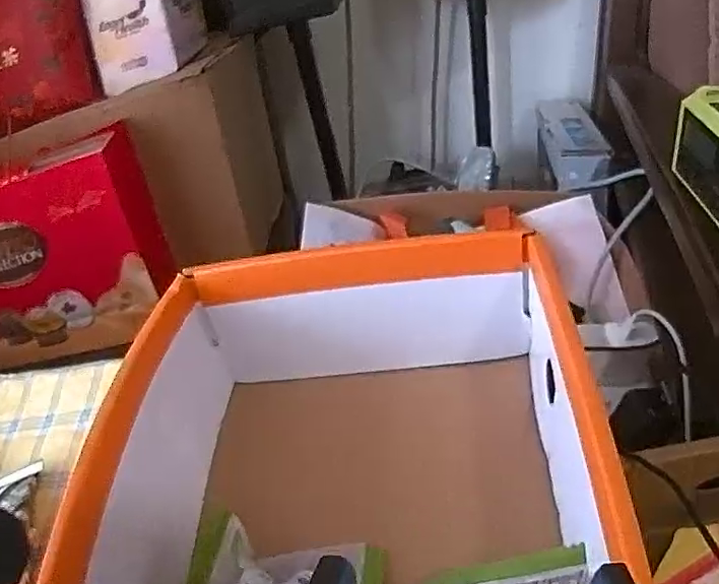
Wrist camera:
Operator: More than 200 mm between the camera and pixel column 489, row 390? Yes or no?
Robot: Yes.
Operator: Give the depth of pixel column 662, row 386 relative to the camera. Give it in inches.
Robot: Depth: 18.9 in.
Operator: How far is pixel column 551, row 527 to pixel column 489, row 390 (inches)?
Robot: My estimate is 3.3 in.
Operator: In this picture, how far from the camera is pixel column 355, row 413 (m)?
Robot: 0.301 m.
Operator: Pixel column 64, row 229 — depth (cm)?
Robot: 60.8 cm or so.
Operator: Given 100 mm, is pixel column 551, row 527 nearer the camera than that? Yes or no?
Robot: No.
